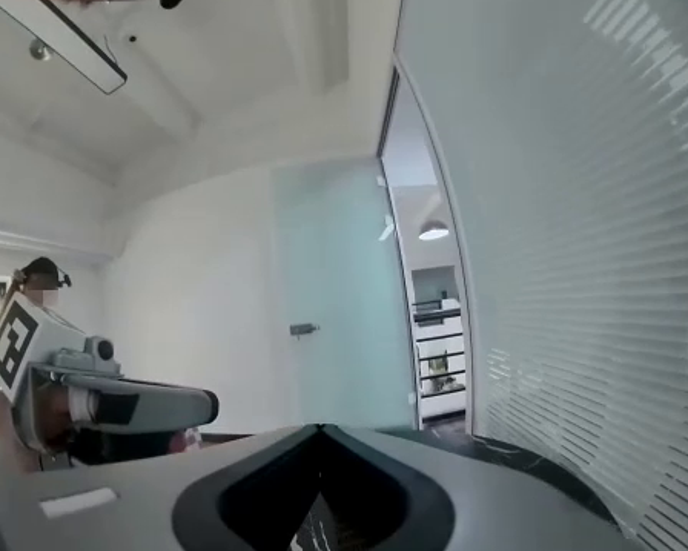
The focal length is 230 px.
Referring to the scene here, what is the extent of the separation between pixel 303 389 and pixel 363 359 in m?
0.53

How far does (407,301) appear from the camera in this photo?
1.73m

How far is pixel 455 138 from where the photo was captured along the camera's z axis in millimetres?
754

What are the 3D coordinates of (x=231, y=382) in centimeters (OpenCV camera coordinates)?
(-94.9, 88.5, 166.3)

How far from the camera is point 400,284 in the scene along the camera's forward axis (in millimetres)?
1755

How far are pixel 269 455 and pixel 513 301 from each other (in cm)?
72.5

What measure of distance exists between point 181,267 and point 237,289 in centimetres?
61.6

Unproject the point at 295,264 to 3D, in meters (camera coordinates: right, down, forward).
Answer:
(-0.374, -0.088, 1.778)

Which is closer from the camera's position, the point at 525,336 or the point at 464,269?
the point at 525,336

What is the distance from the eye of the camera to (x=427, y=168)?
1.92 m

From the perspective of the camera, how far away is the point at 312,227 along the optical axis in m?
1.82

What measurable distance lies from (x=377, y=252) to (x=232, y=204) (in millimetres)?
1300

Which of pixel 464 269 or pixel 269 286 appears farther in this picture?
pixel 269 286

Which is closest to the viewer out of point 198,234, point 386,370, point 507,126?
point 507,126

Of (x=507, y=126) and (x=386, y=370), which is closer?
(x=507, y=126)

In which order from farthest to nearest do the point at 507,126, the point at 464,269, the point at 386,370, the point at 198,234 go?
the point at 198,234 → the point at 386,370 → the point at 464,269 → the point at 507,126

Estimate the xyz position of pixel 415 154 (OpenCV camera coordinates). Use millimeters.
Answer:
(572, -979, 1766)

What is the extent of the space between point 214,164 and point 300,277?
1460mm

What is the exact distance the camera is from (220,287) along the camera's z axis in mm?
1779

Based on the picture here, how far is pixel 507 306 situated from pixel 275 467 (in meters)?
0.75

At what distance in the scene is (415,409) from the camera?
5.287 feet

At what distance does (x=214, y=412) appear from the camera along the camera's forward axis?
0.408 feet

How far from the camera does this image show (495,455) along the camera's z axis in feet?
1.36
